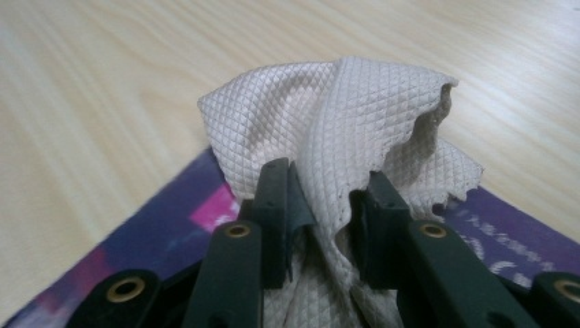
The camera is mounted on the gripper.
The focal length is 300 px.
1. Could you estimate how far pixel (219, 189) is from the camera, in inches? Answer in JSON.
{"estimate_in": 4.2}
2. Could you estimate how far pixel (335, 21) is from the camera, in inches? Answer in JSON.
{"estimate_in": 7.3}
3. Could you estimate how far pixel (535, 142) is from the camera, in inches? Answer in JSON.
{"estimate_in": 5.5}
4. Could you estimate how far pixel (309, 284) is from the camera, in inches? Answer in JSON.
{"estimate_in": 3.1}
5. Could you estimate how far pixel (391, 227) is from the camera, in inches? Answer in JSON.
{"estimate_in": 2.7}
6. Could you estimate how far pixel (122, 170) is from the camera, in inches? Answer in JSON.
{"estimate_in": 5.2}
